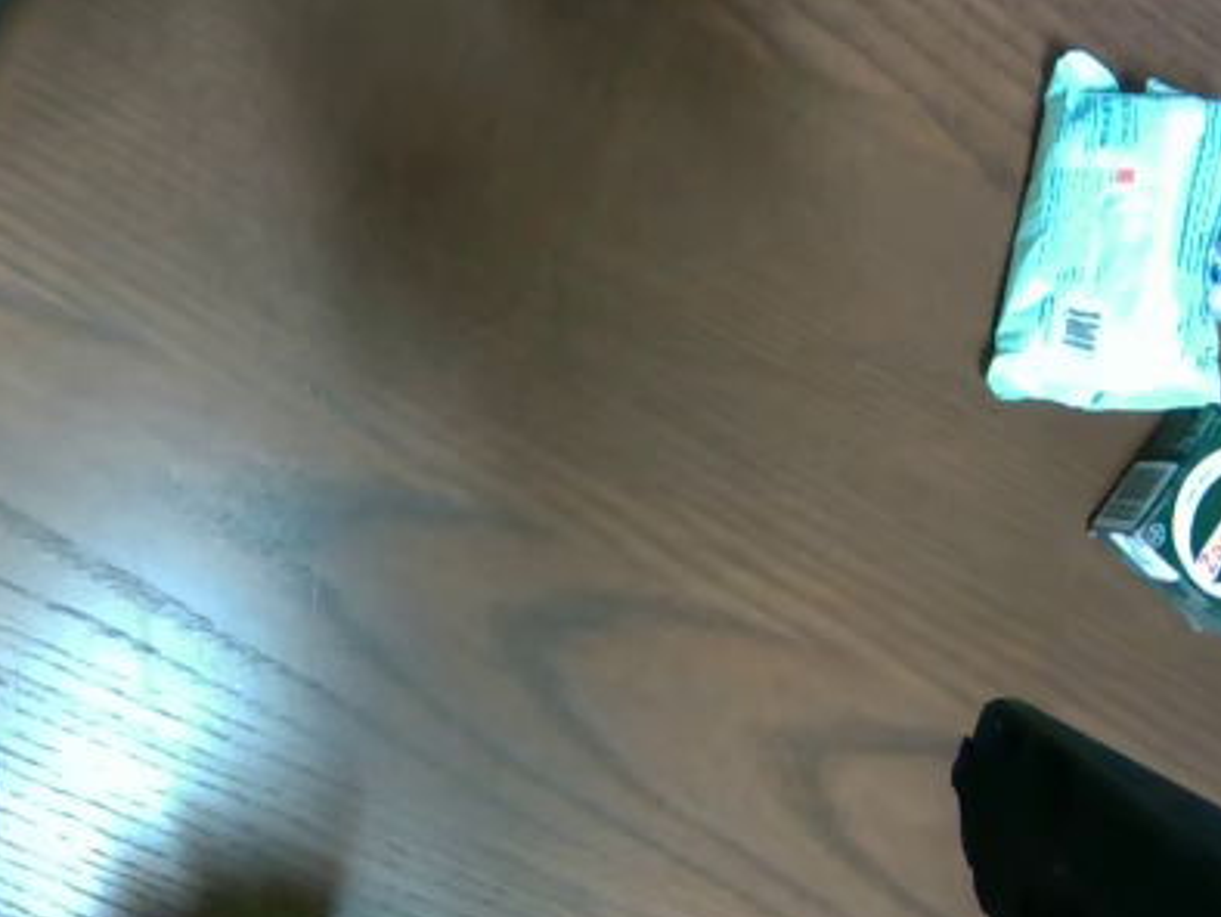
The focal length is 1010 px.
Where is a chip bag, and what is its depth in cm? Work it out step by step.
Pixel: (1145, 153)
Edge pixels: (1099, 407), (1163, 89)
Size in pixels = √((1163 - 1099)² + (407 - 89)²) = 324 px
Real size ≈ 11.1 cm
Distance = focal length · real size / size in pixels = 1010 · 11.1 / 324 = 34.6 cm
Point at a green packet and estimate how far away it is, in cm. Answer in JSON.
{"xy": [1213, 515], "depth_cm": 35.4}
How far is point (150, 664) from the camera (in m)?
0.325
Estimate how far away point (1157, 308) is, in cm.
33.7
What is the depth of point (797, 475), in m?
0.356
